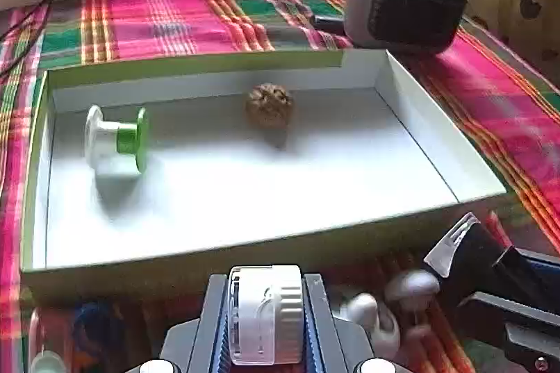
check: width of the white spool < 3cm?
Yep
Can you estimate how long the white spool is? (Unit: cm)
2.6cm
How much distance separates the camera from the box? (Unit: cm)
16.2cm
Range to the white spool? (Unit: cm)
9.9cm
